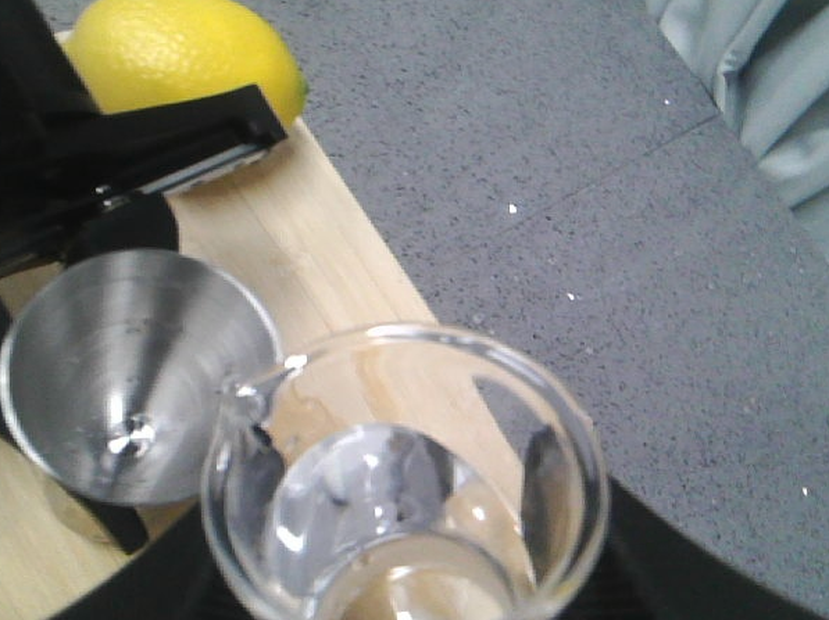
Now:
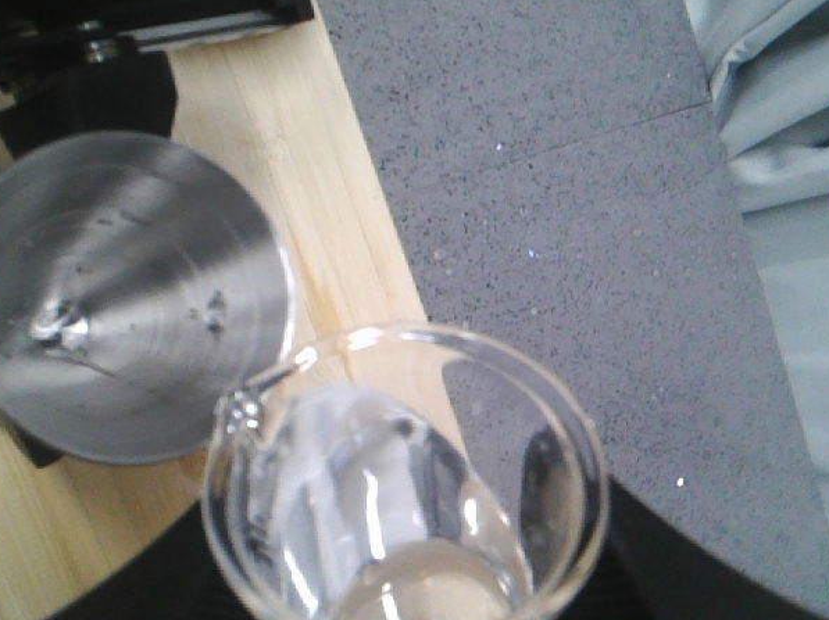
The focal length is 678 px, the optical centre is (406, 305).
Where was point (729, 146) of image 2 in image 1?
[753, 149]
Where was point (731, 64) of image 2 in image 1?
[726, 74]
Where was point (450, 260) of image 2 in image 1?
[491, 320]
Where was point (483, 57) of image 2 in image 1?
[477, 136]
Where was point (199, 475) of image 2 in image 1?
hidden
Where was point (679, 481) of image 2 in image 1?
[804, 492]
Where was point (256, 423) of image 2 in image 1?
moved
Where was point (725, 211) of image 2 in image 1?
[770, 210]
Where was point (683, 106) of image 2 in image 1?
[692, 125]
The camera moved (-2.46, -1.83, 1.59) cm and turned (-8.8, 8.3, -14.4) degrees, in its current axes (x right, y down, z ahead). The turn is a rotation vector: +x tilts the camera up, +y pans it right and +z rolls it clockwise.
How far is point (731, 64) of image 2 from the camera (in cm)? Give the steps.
Same point in image 1: (726, 74)
Lens distortion: small
With the camera's turn undone = (726, 74) rotated by (8.8, -8.3, 14.4) degrees = (686, 47)
Disparity in x = 686 - 731 = -45 px
Pixels from centre = 686 - 406 = 280 px
Depth = (focal length * move right - pixels from centre * move ahead) / disparity = (678 * (-2.46) - 280 * 1.59) / (-45) = (-1667.88 - 445.2) / (-45) = -2113.08 / (-45) = 47.0 cm
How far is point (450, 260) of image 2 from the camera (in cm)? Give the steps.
Same point in image 1: (491, 320)
Lens distortion: small
With the camera's turn undone = (491, 320) rotated by (8.8, -8.3, 14.4) degrees = (400, 225)
Disparity in x = 400 - 450 = -50 px
Pixels from centre = 400 - 406 = -6 px
Depth = (focal length * move right - pixels from centre * move ahead) / disparity = (678 * (-2.46) - (-6) * 1.59) / (-50) = (-1667.88 - (-9.54)) / (-50) = -1658.34 / (-50) = 33.2 cm
